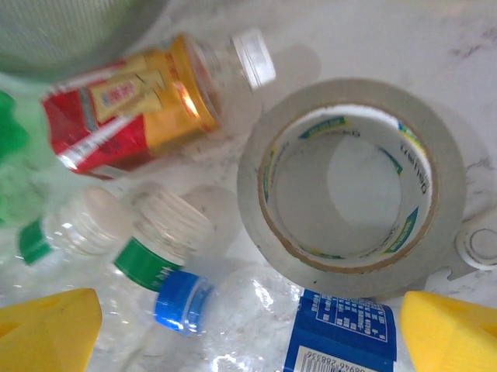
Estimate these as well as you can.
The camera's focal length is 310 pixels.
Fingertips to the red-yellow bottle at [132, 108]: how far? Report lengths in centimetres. 11.9 cm
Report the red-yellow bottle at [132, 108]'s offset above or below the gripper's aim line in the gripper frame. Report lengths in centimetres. up: 4.3 cm
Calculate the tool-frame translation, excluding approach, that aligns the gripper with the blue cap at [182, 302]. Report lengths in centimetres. left: 3.5 cm, down: 4.7 cm
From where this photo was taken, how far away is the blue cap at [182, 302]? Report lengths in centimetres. 15.7 cm
